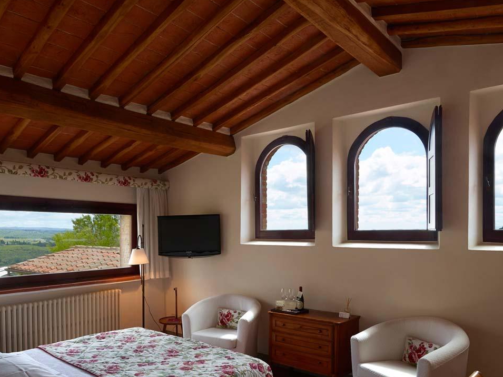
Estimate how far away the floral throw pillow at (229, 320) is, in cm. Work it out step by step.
Edges: (217, 311), (245, 311)
Physical size ≈ 31.7 cm
Apparent size = 245 − 217 = 28 px
Focal length ≈ 410 px
Depth = focal length × physical size / apparent size = 410 × 31.7 / 28 = 464.2 cm
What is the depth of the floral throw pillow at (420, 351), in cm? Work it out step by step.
Edges: (406, 338), (438, 348)
Physical size ≈ 27.2 cm
Apparent size = √((438 − 406)² + (348 − 338)²) = 34 px
Depth = focal length × physical size / apparent size = 410 × 27.2 / 34 = 328.0 cm
